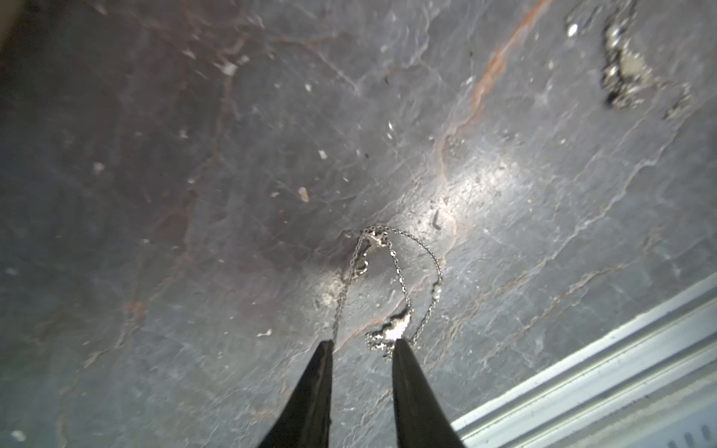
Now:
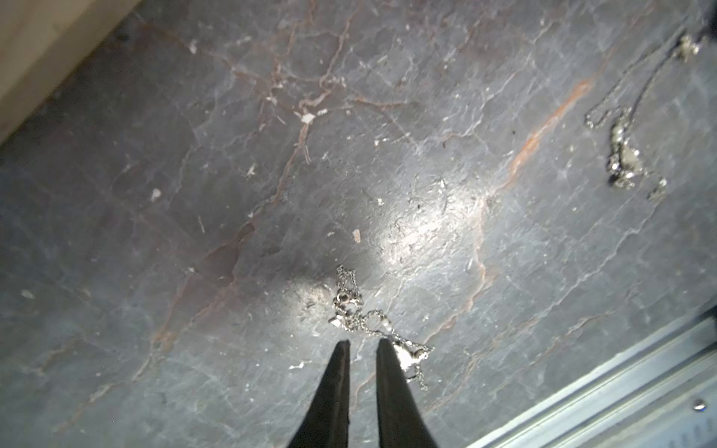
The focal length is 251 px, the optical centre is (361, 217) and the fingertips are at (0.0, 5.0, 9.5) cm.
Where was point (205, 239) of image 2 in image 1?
[152, 209]
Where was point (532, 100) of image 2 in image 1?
[490, 9]
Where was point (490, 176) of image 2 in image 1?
[448, 111]
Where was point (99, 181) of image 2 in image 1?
[47, 159]
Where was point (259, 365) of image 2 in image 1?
[228, 333]
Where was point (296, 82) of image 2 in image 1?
[210, 30]
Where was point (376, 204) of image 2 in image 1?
[319, 157]
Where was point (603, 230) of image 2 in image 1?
[604, 164]
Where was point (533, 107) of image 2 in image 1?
[493, 18]
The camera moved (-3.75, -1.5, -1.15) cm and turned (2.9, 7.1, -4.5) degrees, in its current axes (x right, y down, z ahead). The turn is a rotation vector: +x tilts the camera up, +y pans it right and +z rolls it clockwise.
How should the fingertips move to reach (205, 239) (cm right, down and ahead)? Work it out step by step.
In image 1: (152, 209)
Lens distortion: small
Corrected for the turn = (152, 209) rotated by (-2.9, -7.1, 4.5) degrees = (95, 202)
Shift in x = 95 − 205 = -110 px
Pixels from centre = 95 − 361 = -266 px
Depth = (focal length × move right − pixels from centre × move ahead) ÷ shift = (251 × (-3.75) − (-266) × (-1.15)) ÷ (-110) = (-941.25 − 305.9) ÷ (-110) = -1247.15 ÷ (-110) = 11.3 cm
Right of the camera = (x − centre x) × depth ÷ focal length = (205 − 361) × 11.3 ÷ 251 = -7.0 cm
Down from the camera = (y − centre y) × depth ÷ focal length = (239 − 217) × 11.3 ÷ 251 = 1.0 cm
Offset = (right, down, depth) − fingertips = (-7.0, 1.0, 11.3) − (0.0, 5.0, 9.5) = (-7.0, -4.0, 1.8) cm
If I closed now, would that point be between the fingertips? no
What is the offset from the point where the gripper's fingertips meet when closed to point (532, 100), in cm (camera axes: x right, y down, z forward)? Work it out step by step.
In image 1: (490, 9)
Lens distortion: small
Corrected for the turn = (490, 9) rotated by (-2.9, -7.1, 4.5) degrees = (463, 49)
Shift in x = 463 − 532 = -69 px
Pixels from centre = 463 − 361 = 102 px
Depth = (focal length × move right − pixels from centre × move ahead) ÷ shift = (251 × (-3.75) − 102 × (-1.15)) ÷ (-69) = (-941.25 − (-117.3)) ÷ (-69) = -823.95 ÷ (-69) = 11.9 cm
Right of the camera ≈ 8.1 cm
Down from the camera ≈ -5.2 cm
Offset = (right, down, depth) − fingertips = (8.1, -5.2, 11.9) − (0.0, 5.0, 9.5) = (8.1, -10.2, 2.4) cm
If I closed now, would that point be between the fingertips? no
